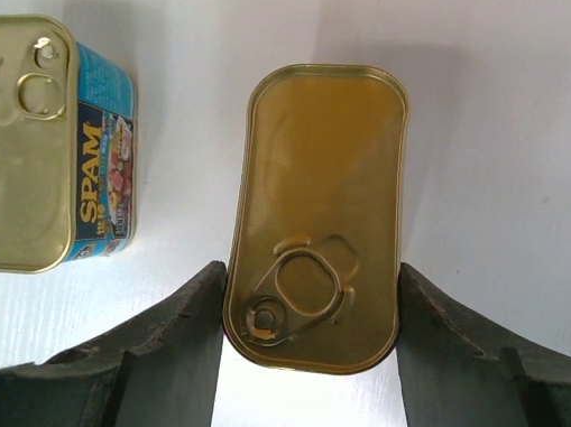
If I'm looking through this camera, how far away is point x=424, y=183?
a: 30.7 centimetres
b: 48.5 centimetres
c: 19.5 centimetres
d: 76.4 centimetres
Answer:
c: 19.5 centimetres
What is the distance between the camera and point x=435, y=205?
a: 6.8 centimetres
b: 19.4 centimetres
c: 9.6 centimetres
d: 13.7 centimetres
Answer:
b: 19.4 centimetres
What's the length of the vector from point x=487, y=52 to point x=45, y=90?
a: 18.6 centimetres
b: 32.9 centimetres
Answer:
a: 18.6 centimetres
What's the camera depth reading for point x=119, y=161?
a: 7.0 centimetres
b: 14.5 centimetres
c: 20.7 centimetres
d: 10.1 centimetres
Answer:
c: 20.7 centimetres
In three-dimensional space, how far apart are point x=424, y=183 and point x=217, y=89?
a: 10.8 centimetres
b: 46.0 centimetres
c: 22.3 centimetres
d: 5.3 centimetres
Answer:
a: 10.8 centimetres
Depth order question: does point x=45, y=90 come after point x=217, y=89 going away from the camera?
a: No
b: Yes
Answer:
a: No
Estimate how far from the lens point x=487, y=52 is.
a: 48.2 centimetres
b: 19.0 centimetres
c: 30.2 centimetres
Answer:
b: 19.0 centimetres
